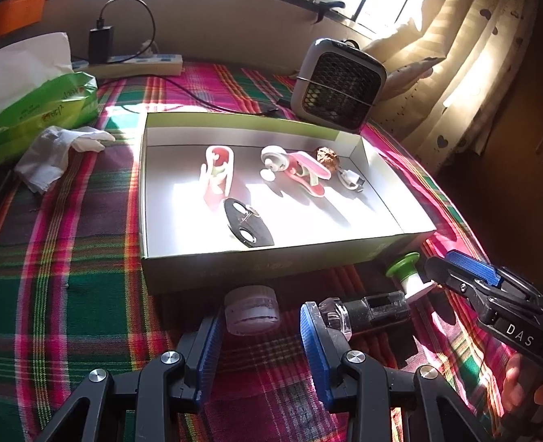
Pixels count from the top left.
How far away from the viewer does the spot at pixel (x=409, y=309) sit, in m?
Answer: 0.147 meters.
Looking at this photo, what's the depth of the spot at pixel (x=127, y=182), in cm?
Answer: 16.6 centimeters.
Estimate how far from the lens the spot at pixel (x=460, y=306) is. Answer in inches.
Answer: 7.8 inches.
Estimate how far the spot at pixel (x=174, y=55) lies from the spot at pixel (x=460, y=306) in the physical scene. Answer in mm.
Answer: 574 millimeters.
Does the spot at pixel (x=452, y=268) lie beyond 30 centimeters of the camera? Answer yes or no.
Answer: No.
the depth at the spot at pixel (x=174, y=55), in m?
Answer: 0.366 meters.
